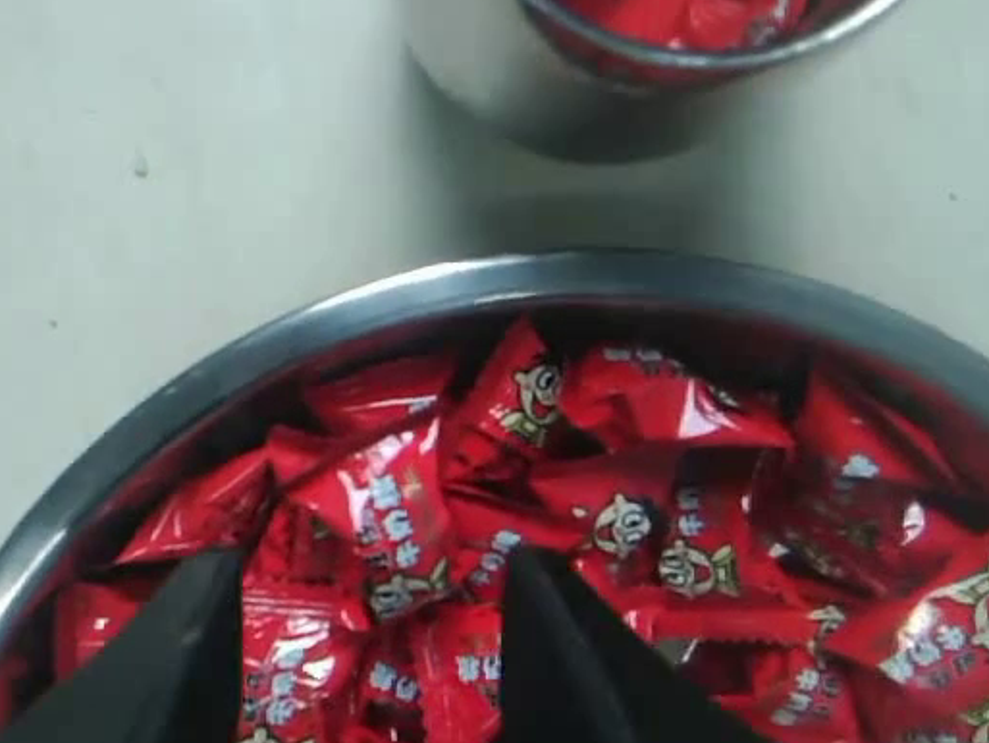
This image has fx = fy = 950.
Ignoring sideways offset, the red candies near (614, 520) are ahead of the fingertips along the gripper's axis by 45 mm.
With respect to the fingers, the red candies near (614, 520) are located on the right.
